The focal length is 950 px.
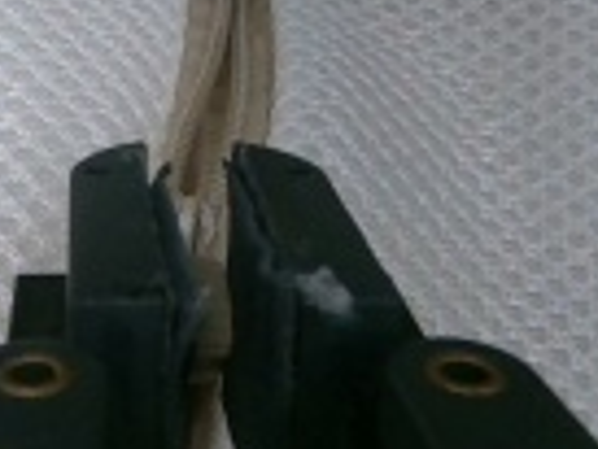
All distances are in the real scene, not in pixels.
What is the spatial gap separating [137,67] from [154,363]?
82 mm

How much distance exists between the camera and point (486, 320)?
140mm

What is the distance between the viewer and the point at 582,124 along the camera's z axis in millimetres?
156

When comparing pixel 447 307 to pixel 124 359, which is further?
pixel 447 307

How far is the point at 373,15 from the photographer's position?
0.513 ft

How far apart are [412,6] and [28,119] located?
0.064 m

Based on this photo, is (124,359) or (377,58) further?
(377,58)

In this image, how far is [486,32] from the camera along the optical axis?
15.7 cm

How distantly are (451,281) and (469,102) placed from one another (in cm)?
2.9

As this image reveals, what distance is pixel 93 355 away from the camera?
73 millimetres

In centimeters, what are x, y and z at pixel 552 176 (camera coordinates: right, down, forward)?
(3.7, -0.8, 15.3)

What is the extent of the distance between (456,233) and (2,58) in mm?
74

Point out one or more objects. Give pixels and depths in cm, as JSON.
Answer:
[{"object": "tan tape", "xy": [229, 63], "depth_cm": 15.0}]

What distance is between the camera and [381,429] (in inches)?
2.82

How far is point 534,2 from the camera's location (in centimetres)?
15.9

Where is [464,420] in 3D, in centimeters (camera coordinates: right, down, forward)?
(1.0, 1.3, 6.7)

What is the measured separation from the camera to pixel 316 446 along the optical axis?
0.253ft
